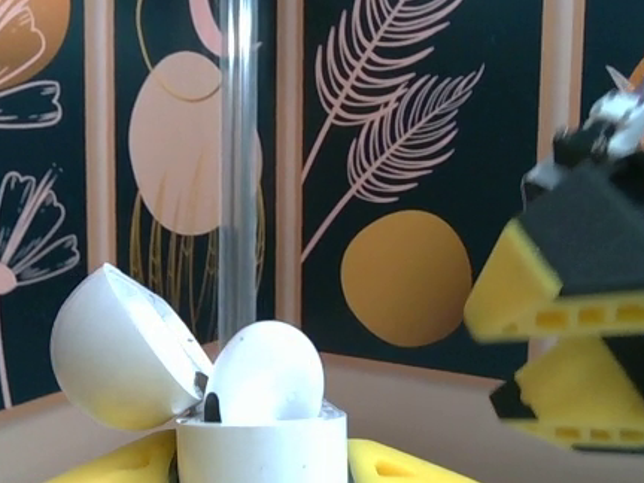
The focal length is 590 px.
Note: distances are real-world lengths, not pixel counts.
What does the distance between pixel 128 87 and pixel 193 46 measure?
5.68 inches

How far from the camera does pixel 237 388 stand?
0.230 feet

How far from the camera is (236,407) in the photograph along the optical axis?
0.228 ft

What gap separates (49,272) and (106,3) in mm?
315

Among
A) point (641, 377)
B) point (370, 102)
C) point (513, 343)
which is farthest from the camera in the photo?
point (370, 102)

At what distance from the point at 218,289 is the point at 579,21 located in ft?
1.882

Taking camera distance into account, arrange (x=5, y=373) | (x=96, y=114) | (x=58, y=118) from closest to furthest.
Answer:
1. (x=5, y=373)
2. (x=58, y=118)
3. (x=96, y=114)

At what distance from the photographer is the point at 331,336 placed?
2.759 ft

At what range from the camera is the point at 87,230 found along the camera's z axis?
2.122 ft

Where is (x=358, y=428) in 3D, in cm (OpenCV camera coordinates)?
(5.0, 26.0, 82.3)

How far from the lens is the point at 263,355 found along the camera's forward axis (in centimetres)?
7.3

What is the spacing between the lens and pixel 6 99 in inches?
21.63

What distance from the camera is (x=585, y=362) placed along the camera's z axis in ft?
0.876

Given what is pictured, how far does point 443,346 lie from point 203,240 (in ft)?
1.177

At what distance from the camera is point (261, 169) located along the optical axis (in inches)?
34.49

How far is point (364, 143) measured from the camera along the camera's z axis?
805mm

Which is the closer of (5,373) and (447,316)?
(5,373)

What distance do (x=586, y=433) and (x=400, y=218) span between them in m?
0.546

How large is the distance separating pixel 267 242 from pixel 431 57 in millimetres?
340

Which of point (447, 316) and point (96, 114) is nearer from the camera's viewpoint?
point (96, 114)

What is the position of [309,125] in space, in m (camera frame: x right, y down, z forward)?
(-0.019, -0.163, 0.839)

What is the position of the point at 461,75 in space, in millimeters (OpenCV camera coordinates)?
(168, -203, 744)

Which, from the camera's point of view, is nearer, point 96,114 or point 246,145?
point 96,114
